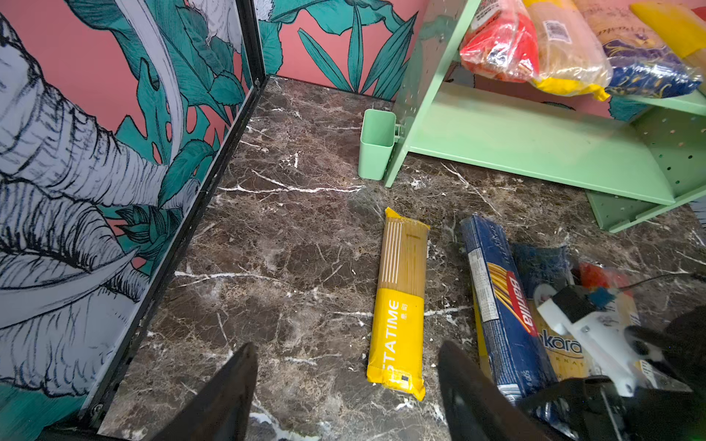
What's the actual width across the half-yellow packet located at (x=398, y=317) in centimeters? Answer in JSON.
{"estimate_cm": 7.8}
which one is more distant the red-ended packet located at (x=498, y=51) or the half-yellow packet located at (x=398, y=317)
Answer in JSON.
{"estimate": "half-yellow packet"}
